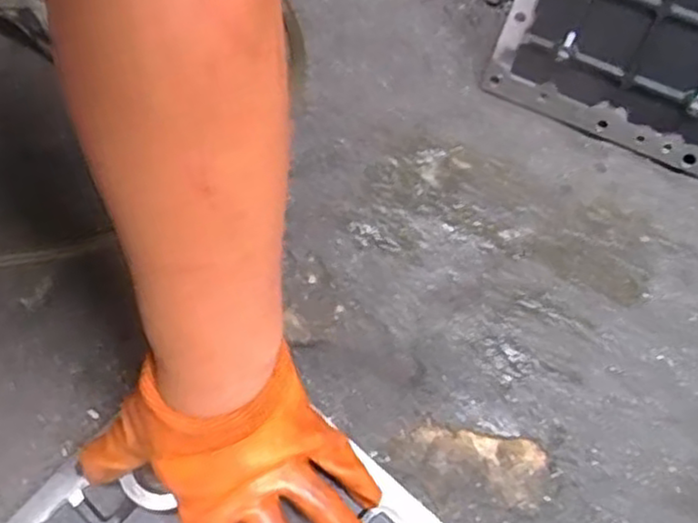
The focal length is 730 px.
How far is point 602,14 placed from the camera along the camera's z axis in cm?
57.0

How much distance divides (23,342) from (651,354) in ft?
1.467

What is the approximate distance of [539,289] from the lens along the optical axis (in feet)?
1.833

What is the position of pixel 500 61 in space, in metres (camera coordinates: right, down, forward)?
(0.133, -0.177, 0.624)

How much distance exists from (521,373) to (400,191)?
171 millimetres

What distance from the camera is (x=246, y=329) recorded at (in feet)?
1.122

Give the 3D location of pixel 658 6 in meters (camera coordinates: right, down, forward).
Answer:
(0.243, -0.200, 0.554)

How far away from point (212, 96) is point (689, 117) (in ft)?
1.552

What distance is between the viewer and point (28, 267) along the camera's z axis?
54.7 cm

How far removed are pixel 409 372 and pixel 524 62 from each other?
0.957ft

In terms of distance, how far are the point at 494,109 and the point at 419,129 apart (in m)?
0.072

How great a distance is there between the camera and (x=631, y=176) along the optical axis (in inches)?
24.09

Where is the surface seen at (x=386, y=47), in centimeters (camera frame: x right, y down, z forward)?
(3.4, -19.3, 63.9)

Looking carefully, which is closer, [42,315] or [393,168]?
[42,315]

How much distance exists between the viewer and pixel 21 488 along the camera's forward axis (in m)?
0.482

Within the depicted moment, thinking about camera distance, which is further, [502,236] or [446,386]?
[502,236]

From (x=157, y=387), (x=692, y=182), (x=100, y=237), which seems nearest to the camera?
(x=157, y=387)

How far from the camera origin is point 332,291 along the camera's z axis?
0.555 meters

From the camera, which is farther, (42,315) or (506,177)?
(506,177)

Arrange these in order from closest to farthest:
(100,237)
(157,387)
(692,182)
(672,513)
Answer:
(157,387), (672,513), (100,237), (692,182)

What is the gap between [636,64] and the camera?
575mm

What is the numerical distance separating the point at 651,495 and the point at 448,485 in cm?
13.5

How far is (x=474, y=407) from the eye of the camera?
0.514 meters
